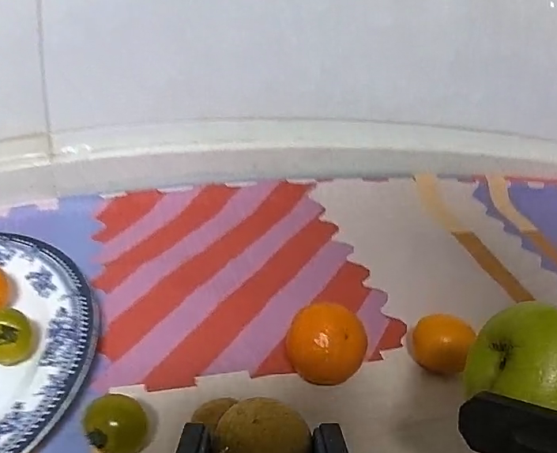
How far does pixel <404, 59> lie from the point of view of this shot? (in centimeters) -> 39.7cm
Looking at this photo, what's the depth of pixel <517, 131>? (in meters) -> 0.472m
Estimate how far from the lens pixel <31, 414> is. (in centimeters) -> 18.6cm
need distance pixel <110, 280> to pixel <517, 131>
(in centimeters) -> 42.7cm
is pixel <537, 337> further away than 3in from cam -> yes
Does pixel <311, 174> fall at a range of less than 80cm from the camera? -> yes
